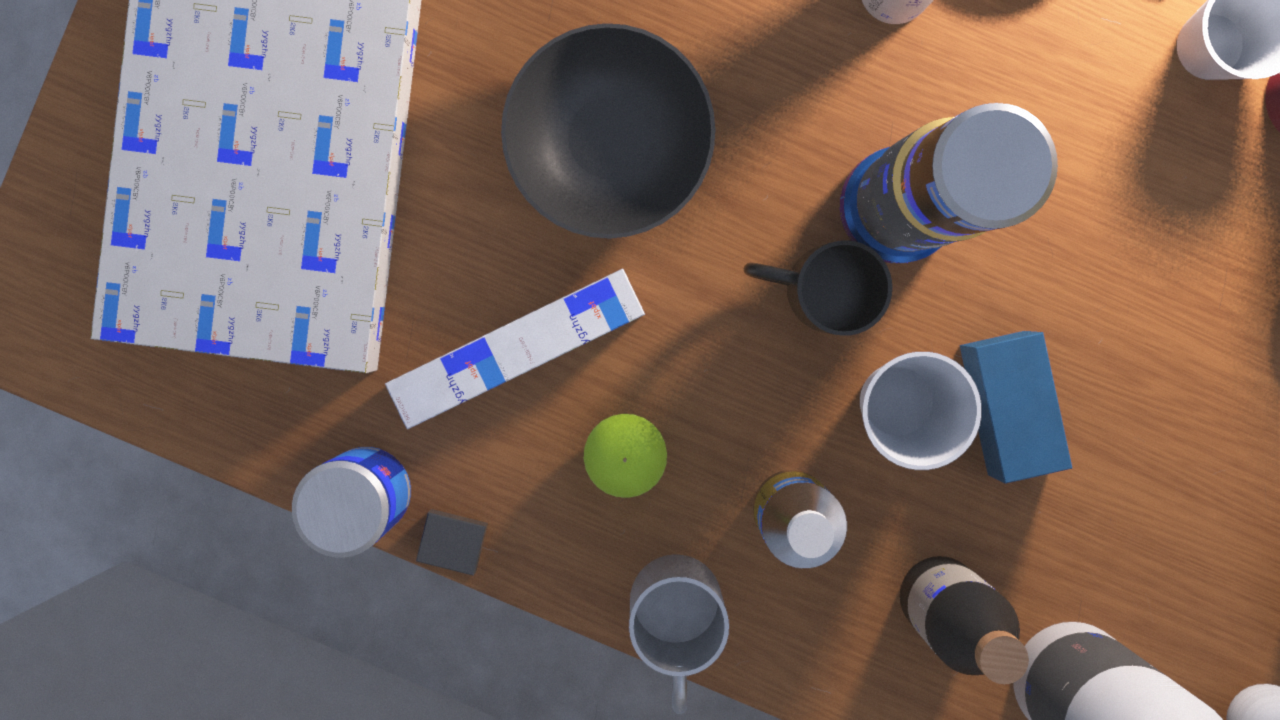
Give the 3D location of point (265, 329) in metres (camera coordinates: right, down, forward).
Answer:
(-0.268, -0.022, 1.233)

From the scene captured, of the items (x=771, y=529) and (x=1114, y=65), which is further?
(x=1114, y=65)

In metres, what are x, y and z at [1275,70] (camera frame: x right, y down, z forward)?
(0.438, -0.200, 1.190)

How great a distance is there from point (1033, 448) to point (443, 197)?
46.8 cm

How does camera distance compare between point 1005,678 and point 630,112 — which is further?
point 630,112

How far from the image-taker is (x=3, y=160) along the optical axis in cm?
221.8

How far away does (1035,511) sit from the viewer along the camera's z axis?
4.242 feet

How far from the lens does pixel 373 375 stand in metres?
1.289

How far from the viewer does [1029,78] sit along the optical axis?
128.2 cm

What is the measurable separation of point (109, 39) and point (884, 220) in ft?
1.950

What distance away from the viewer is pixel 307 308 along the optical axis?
123.3cm

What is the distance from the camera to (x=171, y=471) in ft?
7.323

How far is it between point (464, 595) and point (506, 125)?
44.15 inches

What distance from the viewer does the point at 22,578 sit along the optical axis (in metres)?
2.237

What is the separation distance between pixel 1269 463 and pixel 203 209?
0.806m

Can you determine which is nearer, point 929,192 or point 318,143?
point 929,192

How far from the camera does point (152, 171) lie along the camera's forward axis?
122.9 centimetres
